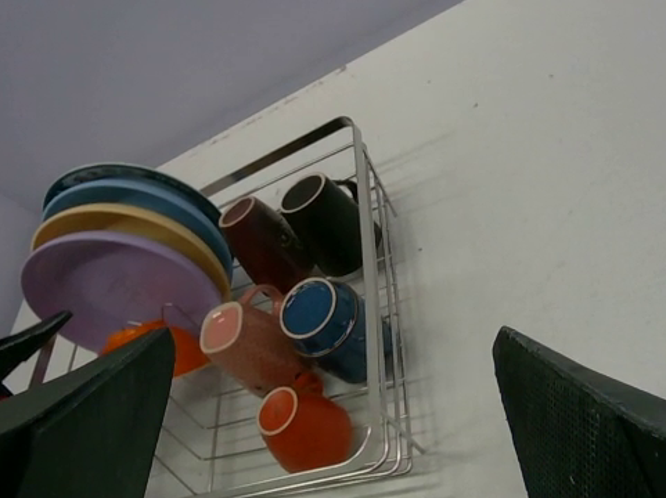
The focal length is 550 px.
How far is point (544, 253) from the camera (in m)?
0.43
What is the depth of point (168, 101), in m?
0.83
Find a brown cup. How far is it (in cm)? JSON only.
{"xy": [270, 252], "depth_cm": 50.2}
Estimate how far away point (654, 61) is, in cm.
46.7
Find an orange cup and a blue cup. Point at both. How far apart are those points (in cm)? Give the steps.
Orange cup: at (303, 428), depth ≈ 38.9 cm
Blue cup: at (321, 310), depth ≈ 39.4 cm
Difference in the image plane ≈ 8.5 cm
Depth difference = 39.4 − 38.9 = 0.5 cm
Total distance = √(difference in the image plane² + depth difference²) = √(8.5² + 0.5²) = 8.5 cm
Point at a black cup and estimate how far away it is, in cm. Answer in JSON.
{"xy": [321, 213], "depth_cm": 46.0}
